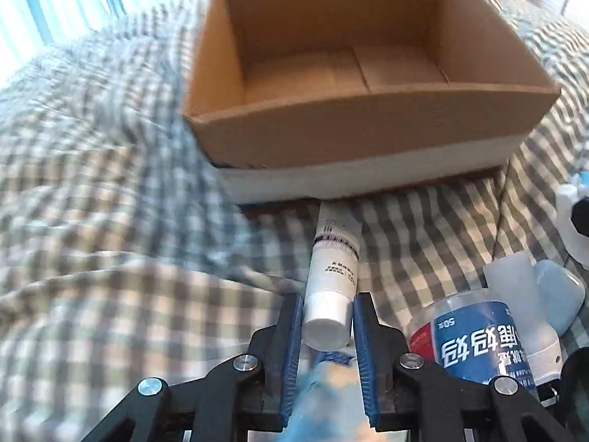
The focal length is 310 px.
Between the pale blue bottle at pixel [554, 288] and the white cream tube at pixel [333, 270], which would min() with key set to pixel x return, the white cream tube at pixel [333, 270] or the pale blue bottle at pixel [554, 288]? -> The white cream tube
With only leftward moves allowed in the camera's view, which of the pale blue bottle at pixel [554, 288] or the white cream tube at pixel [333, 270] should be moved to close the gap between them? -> The pale blue bottle
